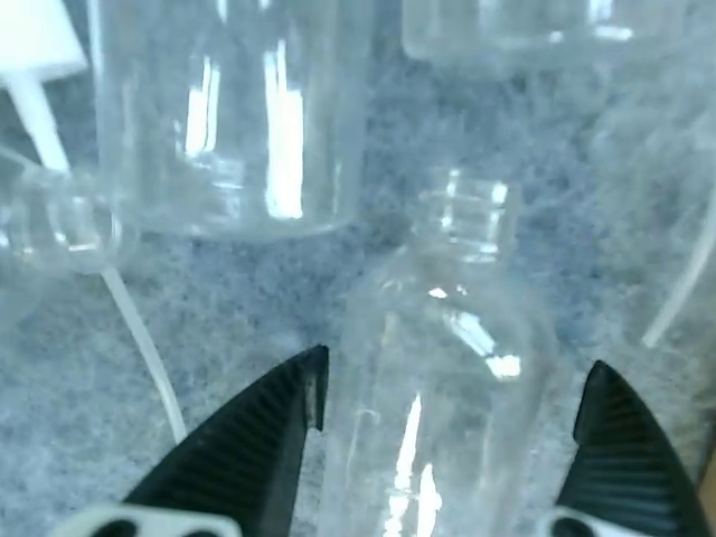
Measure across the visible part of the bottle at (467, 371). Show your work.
True span ≈ 5.3 cm
Opposite edges: (343, 340), (542, 391)
Span in pixels = √((542 - 343)² + (391 - 340)²) = 205 px
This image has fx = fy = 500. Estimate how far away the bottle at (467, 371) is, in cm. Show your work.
Depth = focal length · true span / span in pixels = 500 · 5.3 / 205 = 12.9 cm
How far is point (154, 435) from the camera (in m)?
0.13
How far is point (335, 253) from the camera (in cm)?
11.6
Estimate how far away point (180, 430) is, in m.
0.13
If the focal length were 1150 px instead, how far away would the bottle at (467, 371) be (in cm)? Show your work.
Depth = focal length · true span / span in pixels = 1150 · 5.3 / 205 = 29.7 cm
